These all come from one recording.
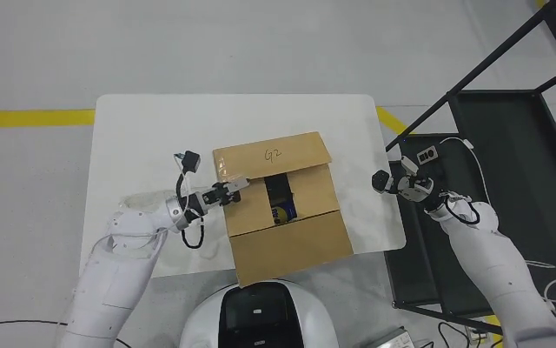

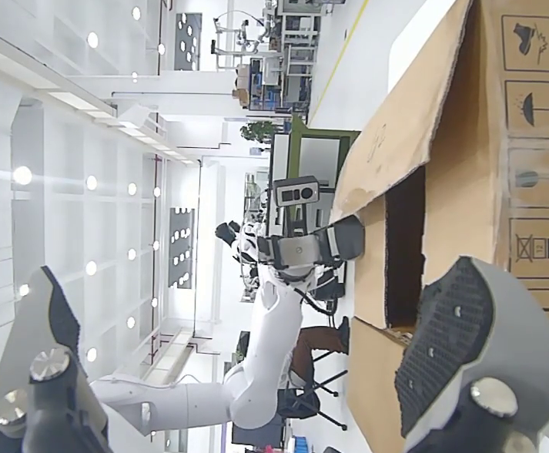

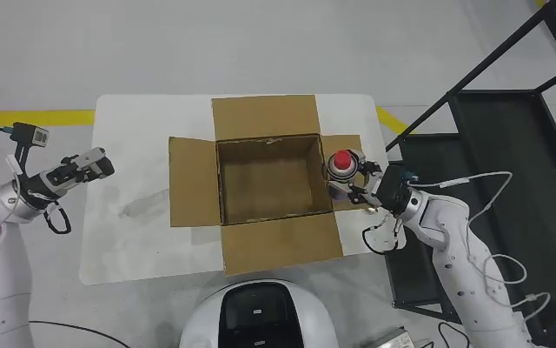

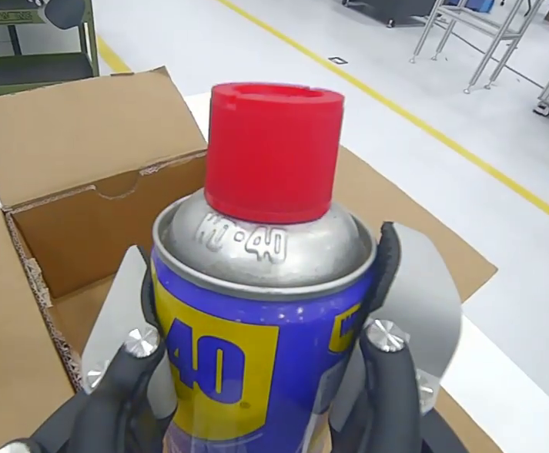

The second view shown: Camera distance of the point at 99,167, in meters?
5.90 m

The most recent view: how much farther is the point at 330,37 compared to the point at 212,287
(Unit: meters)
3.18 m

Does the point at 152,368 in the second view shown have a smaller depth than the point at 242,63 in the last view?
no

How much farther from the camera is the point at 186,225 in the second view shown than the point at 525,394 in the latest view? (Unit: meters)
6.46 m

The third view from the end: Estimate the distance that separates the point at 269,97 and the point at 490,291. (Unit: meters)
6.65 m

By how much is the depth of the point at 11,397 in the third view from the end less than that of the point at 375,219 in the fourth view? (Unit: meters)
0.30 m

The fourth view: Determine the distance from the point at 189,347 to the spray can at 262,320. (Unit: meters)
0.02 m

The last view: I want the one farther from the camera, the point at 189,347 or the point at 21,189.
the point at 21,189

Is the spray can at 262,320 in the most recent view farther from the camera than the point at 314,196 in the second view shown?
no

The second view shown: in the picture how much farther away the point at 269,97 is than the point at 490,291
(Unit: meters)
6.28 m

